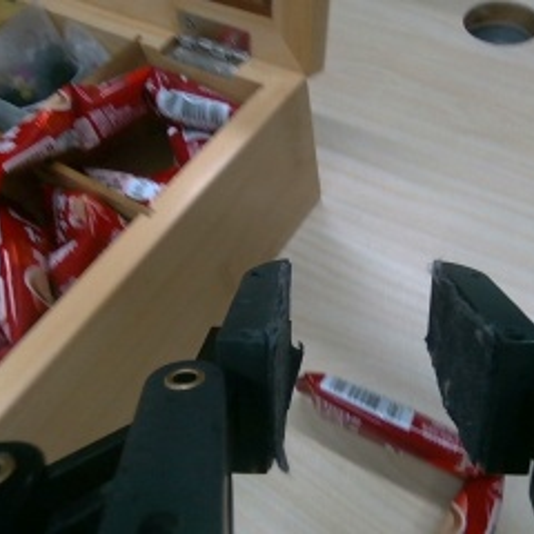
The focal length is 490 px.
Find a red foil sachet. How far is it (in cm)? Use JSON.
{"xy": [383, 421], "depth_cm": 16.6}
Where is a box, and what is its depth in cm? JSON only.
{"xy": [127, 323], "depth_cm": 15.4}
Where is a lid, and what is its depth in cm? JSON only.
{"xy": [277, 27], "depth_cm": 18.2}
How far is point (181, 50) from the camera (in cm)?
20.1
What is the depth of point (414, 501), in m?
0.17
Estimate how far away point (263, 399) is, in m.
0.07
